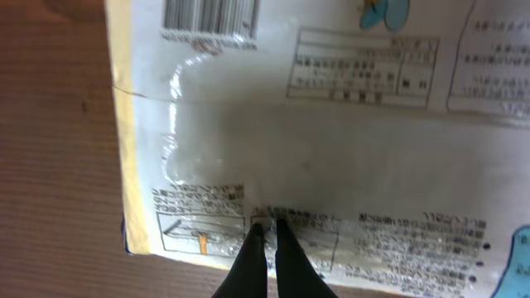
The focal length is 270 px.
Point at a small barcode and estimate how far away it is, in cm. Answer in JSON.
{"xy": [218, 16], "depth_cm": 8.3}
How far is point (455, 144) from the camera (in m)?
0.083
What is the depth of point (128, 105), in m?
0.093
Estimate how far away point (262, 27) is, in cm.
8.4
